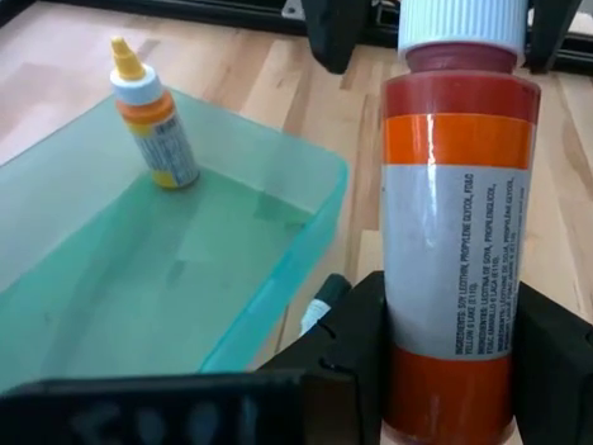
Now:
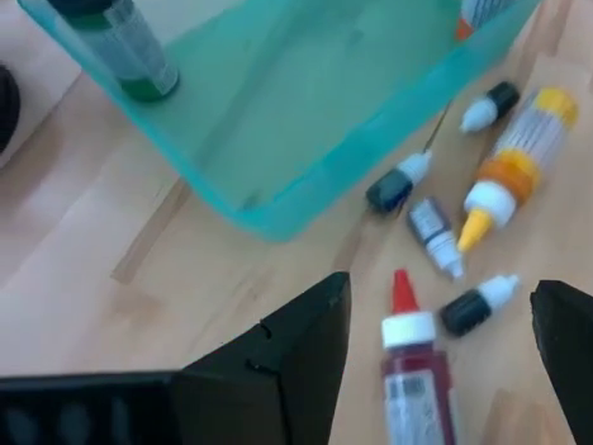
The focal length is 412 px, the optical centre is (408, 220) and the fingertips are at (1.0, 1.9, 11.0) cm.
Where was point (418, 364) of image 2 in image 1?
out of view
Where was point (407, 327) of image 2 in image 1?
out of view
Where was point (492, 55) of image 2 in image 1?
[317, 247]
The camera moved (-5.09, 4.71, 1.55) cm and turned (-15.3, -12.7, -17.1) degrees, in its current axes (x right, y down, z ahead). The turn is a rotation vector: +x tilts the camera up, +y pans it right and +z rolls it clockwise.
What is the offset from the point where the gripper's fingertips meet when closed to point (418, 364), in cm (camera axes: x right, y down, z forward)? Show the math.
Same point in image 1: out of view, so can't triangulate
Estimated depth ≈ 19.0 cm
Right of the camera = (x - centre x) · depth / focal length = (418 - 408) · 19.0 / 412 = 0.5 cm
Down from the camera = (y - centre y) · depth / focal length = (364 - 220) · 19.0 / 412 = 6.6 cm
Offset = (right, down, depth) - fingertips = (0.5, 6.6, 19.0) - (1.0, 1.9, 11.0) = (-0.5, 4.7, 8.0) cm
Between the fingers? no
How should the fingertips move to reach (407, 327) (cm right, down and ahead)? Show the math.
Same point in image 1: out of view, so can't triangulate
Estimated depth ≈ 19.9 cm
Right of the camera = (x - centre x) · depth / focal length = (407 - 408) · 19.9 / 412 = 0.0 cm
Down from the camera = (y - centre y) · depth / focal length = (327 - 220) · 19.9 / 412 = 5.2 cm
Offset = (right, down, depth) - fingertips = (0.0, 5.2, 19.9) - (1.0, 1.9, 11.0) = (-1.0, 3.3, 8.9) cm
Between the fingers? no
